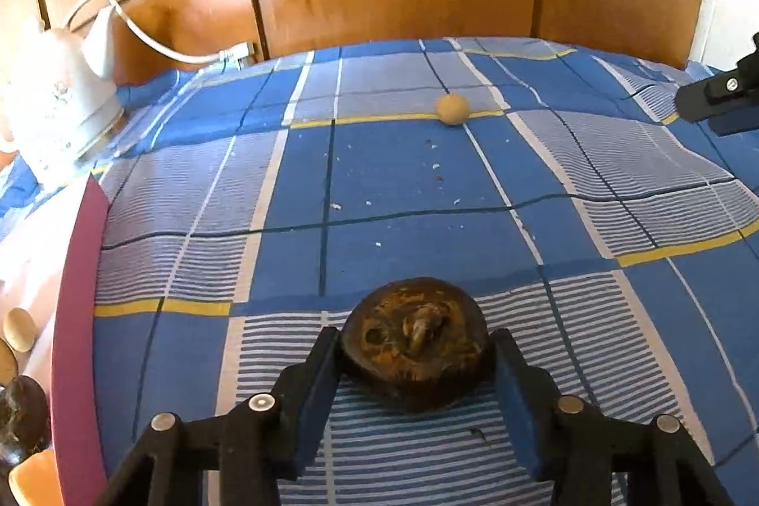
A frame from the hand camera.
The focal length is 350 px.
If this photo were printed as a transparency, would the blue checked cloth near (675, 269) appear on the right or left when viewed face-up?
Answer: Right.
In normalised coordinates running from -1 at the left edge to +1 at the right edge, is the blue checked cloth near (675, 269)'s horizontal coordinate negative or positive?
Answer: Positive.
